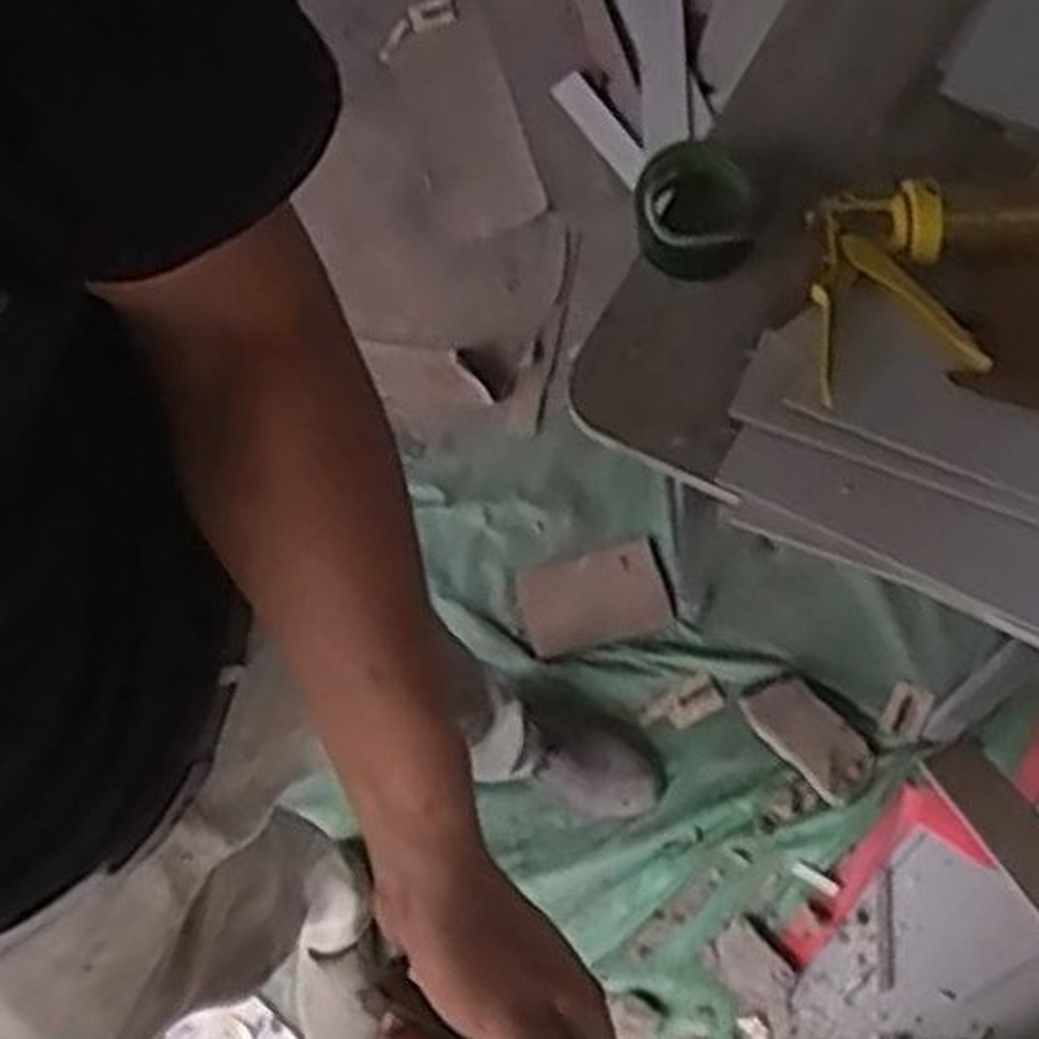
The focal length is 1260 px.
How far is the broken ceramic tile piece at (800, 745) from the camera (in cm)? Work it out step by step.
Opposite edges: (754, 686), (860, 789)
Physical size ≈ 18.6 cm
Apparent size = √((860 − 754)² + (789 − 686)²) = 148 px
Depth = focal length × physical size ÷ apparent size = 1260 × 18.6 ÷ 148 = 158.4 cm
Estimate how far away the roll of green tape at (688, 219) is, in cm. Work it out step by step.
Opposite edges: (692, 139), (692, 282)
Physical size ≈ 11.1 cm
Apparent size = 282 − 139 = 143 px
Depth = focal length × physical size ÷ apparent size = 1260 × 11.1 ÷ 143 = 97.8 cm
